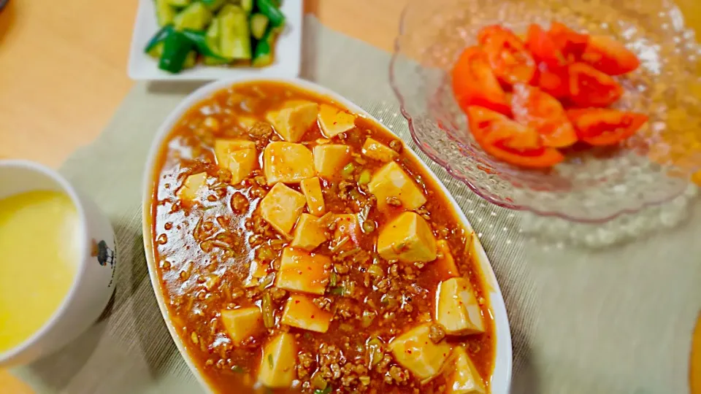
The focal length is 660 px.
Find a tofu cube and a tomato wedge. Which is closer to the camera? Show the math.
Tofu cube: pixel (407, 239), depth ≈ 33.2 cm
Tomato wedge: pixel (510, 140), depth ≈ 38.4 cm
Comparison: 33.2 < 38.4
Closer to the camera: tofu cube
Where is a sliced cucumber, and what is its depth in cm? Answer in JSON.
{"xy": [234, 33], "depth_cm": 41.6}
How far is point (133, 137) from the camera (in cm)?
40.8
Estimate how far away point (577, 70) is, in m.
0.40
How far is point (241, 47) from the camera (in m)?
0.41
